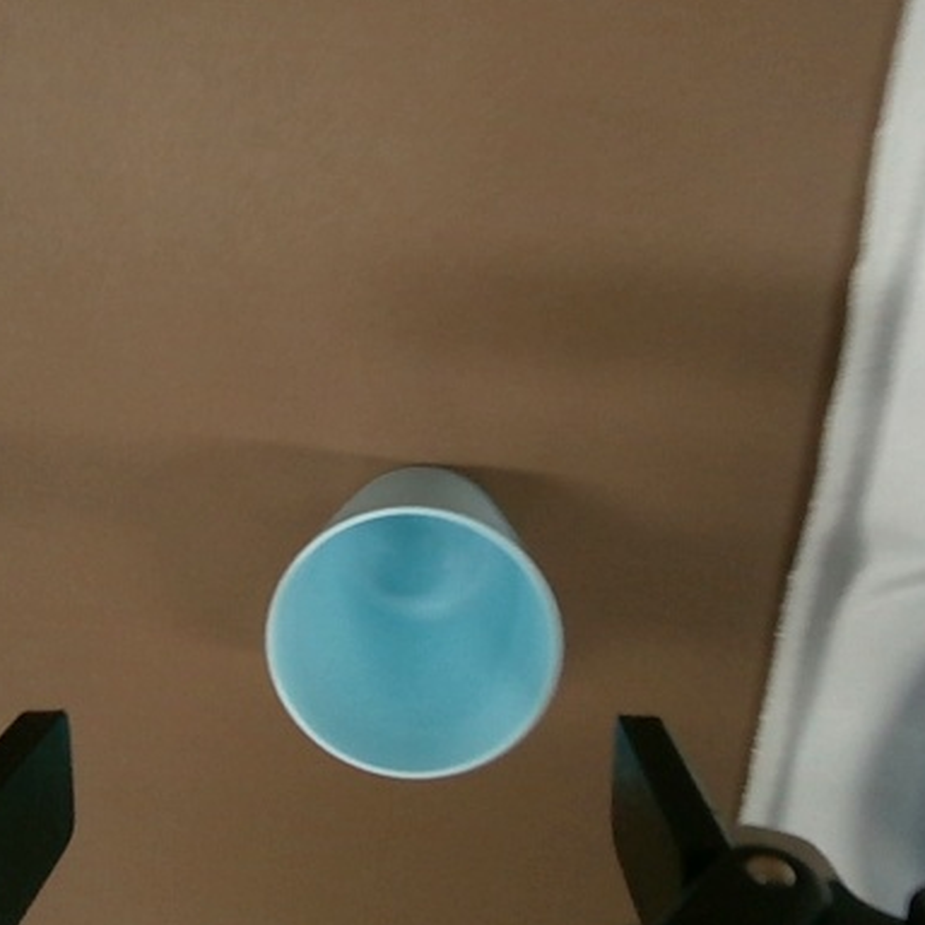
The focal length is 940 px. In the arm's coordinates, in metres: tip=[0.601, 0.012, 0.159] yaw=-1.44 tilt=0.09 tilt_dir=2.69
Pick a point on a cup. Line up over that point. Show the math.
Cup: pixel (415, 644)
Where the gripper would land: (393, 522)
Offset right in the image: about 0.007 m
Offset up in the image: about -0.039 m
Image right, in the arm's axes = (cos(yaw), sin(yaw)) = (cos(-1.44), sin(-1.44)) = (0.130, -0.991)
Image up, in the arm's axes = (-sin(yaw), cos(yaw)) = (0.991, 0.130)
Move = offset right * image right + offset up * image up = 0.007 * (0.130, -0.991) + (-0.039) * (0.991, 0.130) = (-0.038, -0.012) m
Goal = tip + move = (0.601, 0.012) + (-0.038, -0.012) = (0.563, 0.000) m
Distance to move = sqrt((-0.038)^2 + (-0.012)^2) = 0.040 m
Lined up to begin with (within 0.02 m)? 0.040 >= 0.02, so no
